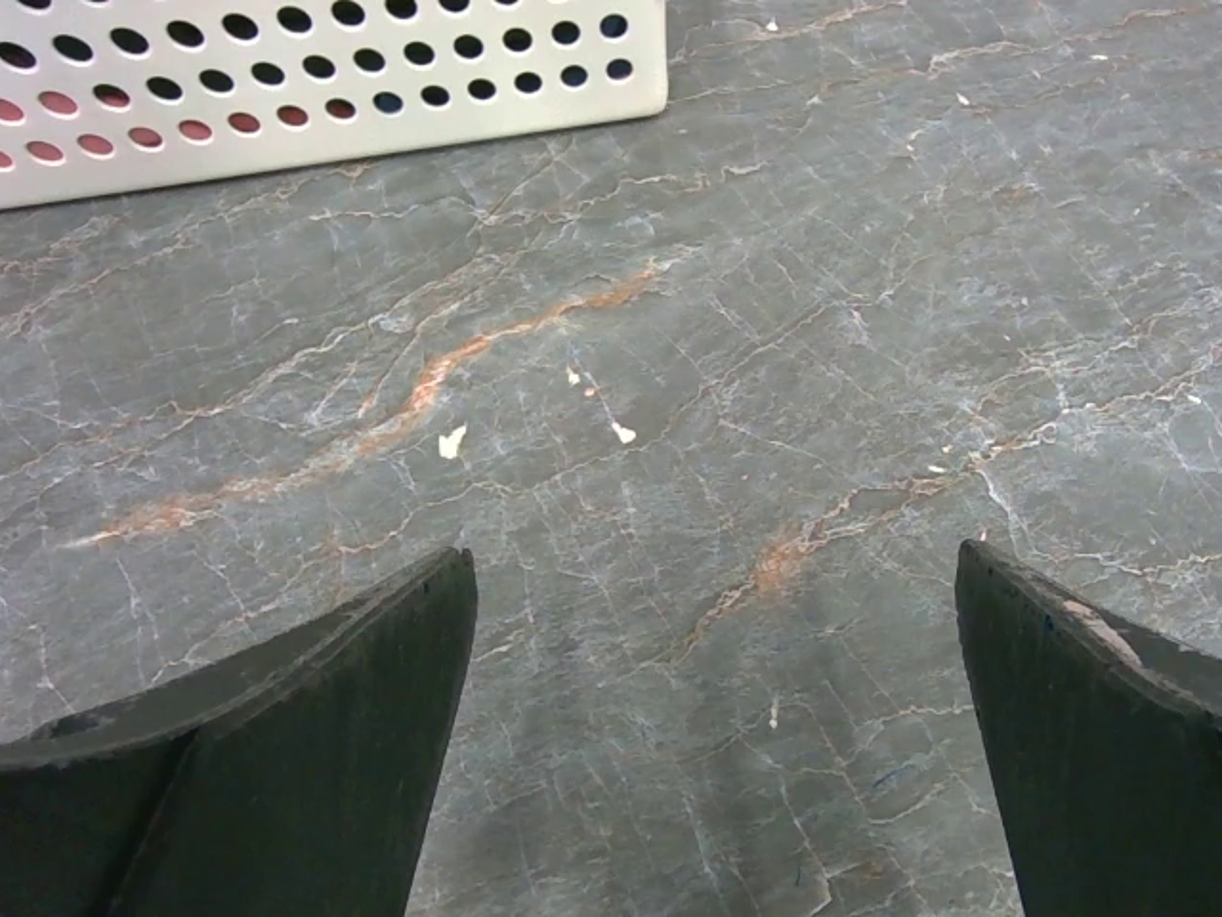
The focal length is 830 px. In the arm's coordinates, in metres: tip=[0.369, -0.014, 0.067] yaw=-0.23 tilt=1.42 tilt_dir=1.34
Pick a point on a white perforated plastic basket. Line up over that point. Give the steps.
White perforated plastic basket: pixel (73, 96)
Where the gripper would land: (723, 661)
Gap right in the image ≈ -0.185 m
Gap up in the image ≈ 0.153 m
Image right, in the arm's axes = (cos(yaw), sin(yaw)) = (cos(-0.23), sin(-0.23)) = (0.974, -0.228)
Image up, in the arm's axes = (-sin(yaw), cos(yaw)) = (0.228, 0.974)
Move = gap right × image right + gap up × image up = -0.185 × (0.974, -0.228) + 0.153 × (0.228, 0.974) = (-0.145, 0.191) m
Goal = tip + move = (0.369, -0.014) + (-0.145, 0.191) = (0.224, 0.177) m
Length of the move = √((-0.145)² + 0.191²) = 0.240 m
Lined up already (within 0.02 m)? 0.240 ≥ 0.02, so no
